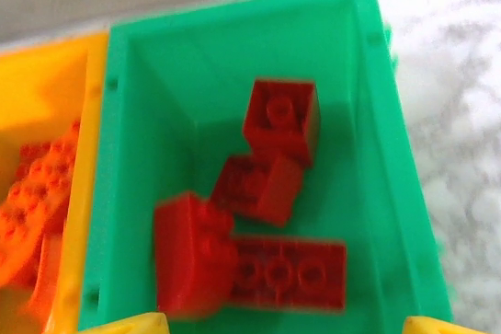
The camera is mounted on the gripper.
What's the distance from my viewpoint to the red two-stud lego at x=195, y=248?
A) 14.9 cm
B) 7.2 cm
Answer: A
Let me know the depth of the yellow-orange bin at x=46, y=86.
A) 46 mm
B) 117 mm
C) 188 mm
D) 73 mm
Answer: C
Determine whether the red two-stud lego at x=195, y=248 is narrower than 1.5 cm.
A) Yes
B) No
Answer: B
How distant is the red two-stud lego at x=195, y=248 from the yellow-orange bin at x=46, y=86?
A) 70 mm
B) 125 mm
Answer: B
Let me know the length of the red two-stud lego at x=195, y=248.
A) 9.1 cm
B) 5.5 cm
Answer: B
